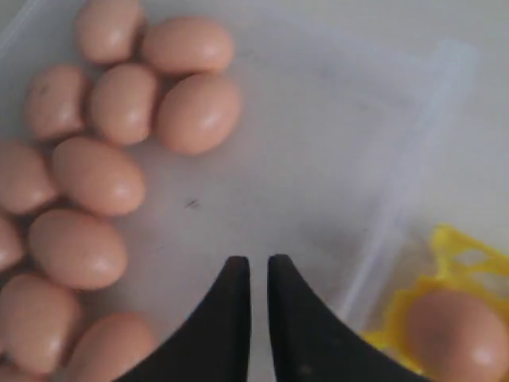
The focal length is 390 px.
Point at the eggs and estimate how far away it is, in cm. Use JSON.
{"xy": [198, 112], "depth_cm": 21.7}
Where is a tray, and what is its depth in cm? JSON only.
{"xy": [458, 247], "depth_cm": 21.6}
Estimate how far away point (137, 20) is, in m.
0.254
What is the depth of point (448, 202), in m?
0.238
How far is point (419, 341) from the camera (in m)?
0.178
